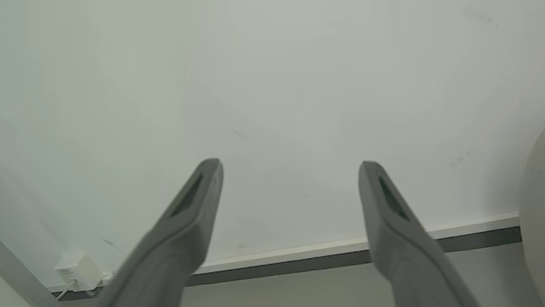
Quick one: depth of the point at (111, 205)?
832mm
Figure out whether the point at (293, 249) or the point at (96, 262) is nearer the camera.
the point at (293, 249)
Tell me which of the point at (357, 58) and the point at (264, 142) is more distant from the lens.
the point at (264, 142)
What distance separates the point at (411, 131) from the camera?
565mm
